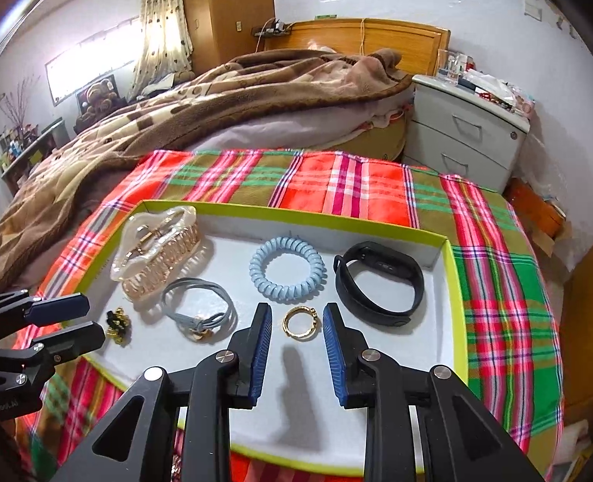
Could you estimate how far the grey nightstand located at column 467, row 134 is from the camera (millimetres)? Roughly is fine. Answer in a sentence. The grey nightstand located at column 467, row 134 has a depth from the camera of 534 millimetres.
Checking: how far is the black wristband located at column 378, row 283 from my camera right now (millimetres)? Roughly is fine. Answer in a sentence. Along the camera's viewing axis, the black wristband located at column 378, row 283 is 163 millimetres out.
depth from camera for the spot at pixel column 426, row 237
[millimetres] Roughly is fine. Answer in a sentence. Looking through the camera, the spot at pixel column 426, row 237 is about 155 millimetres away.
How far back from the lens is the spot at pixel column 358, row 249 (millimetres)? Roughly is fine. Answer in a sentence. The range from the camera to the spot at pixel column 358, row 249 is 165 millimetres.
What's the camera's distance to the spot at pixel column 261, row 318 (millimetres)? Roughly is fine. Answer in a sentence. From where the picture was taken, the spot at pixel column 261, row 318 is about 103 millimetres away.
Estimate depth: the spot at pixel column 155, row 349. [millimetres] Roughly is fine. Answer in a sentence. Along the camera's viewing axis, the spot at pixel column 155, row 349 is 133 millimetres out.
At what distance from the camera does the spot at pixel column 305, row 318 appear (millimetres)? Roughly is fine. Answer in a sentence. Measured from the camera, the spot at pixel column 305, row 318 is 149 millimetres away.
